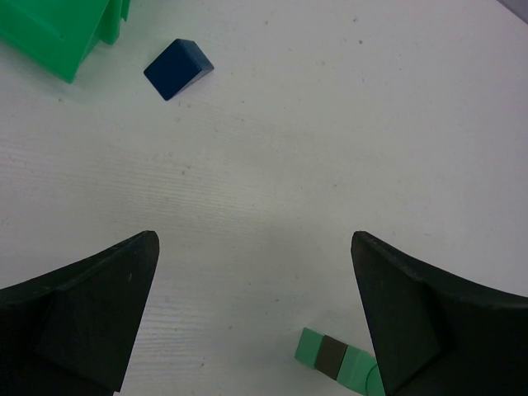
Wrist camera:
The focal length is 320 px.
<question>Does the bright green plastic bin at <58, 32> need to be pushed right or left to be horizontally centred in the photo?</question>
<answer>right</answer>
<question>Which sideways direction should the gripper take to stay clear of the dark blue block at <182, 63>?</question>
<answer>right</answer>
